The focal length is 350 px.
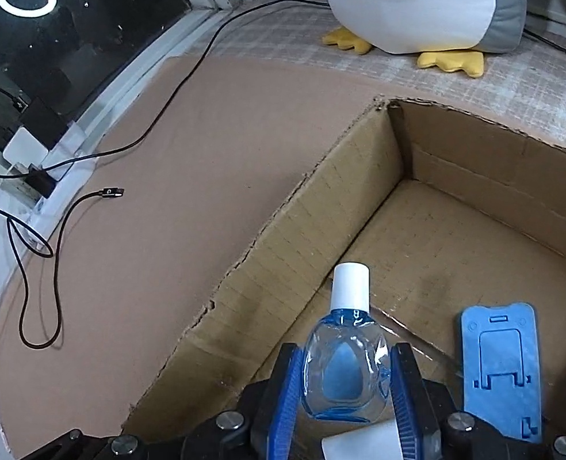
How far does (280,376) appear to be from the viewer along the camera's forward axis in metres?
0.097

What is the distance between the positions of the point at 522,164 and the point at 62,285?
403 millimetres

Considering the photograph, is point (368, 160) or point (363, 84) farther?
point (363, 84)

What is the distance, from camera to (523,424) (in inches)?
4.34

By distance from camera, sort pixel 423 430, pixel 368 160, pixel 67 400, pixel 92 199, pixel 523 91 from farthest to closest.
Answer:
pixel 92 199
pixel 67 400
pixel 523 91
pixel 368 160
pixel 423 430

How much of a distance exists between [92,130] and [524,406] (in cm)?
53.9

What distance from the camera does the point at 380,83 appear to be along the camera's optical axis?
262 mm

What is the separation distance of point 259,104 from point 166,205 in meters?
0.120

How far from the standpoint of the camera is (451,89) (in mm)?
235

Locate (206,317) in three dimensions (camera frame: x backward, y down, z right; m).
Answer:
(-0.149, 0.037, -0.034)

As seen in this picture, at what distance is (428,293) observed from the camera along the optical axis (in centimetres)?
16.6

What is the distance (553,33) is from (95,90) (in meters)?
0.582

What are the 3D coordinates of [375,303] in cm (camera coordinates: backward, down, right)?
(-17.5, 3.8, 4.7)

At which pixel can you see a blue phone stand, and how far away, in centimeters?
(501, 369), 12.7 centimeters

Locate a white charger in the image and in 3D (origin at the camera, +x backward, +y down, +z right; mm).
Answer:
(359, 455), at (-115, 87, 27)

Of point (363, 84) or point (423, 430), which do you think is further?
point (363, 84)

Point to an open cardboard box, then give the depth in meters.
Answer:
[543, 173], 0.126 meters

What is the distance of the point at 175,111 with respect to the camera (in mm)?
374

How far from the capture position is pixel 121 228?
1.030ft

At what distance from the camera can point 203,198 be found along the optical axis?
0.278 meters
